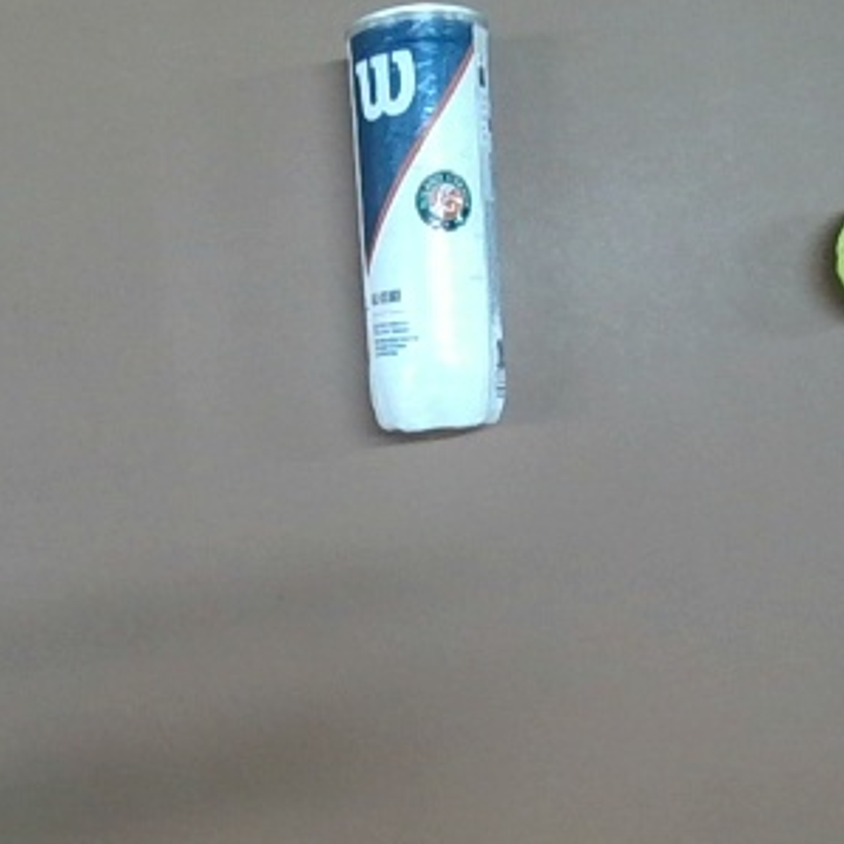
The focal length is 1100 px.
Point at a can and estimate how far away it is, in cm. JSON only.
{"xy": [419, 86], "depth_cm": 54.5}
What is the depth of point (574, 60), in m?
0.60
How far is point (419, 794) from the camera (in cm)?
68.3
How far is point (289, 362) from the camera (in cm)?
63.4
